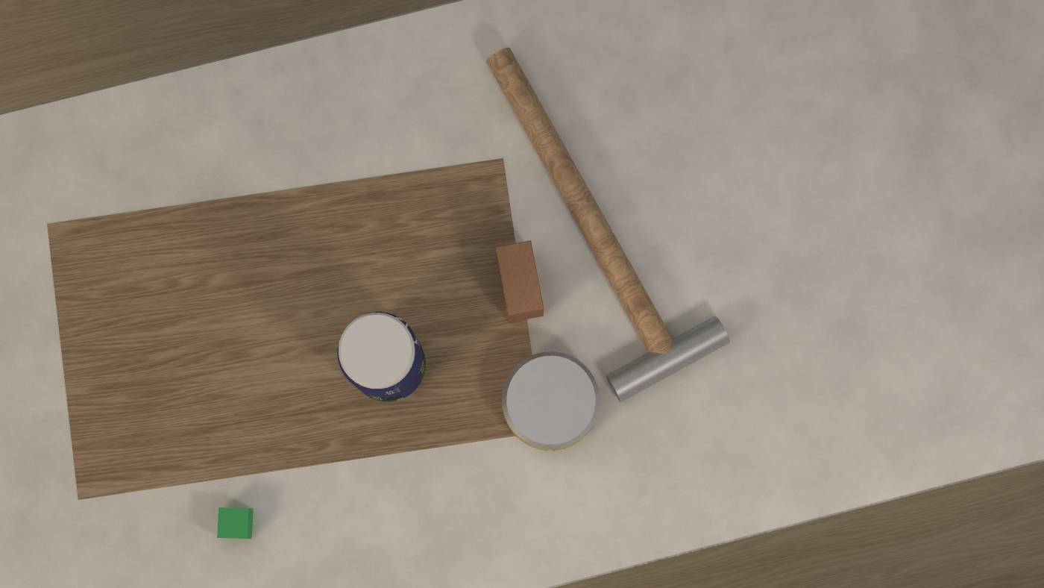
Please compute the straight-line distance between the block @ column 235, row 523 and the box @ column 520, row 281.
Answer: Best guess: 1.1 ft.
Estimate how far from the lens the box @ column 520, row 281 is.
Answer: Roughly 5.0 ft from the viewpoint.
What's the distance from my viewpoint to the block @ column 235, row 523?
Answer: Depth: 5.1 ft.
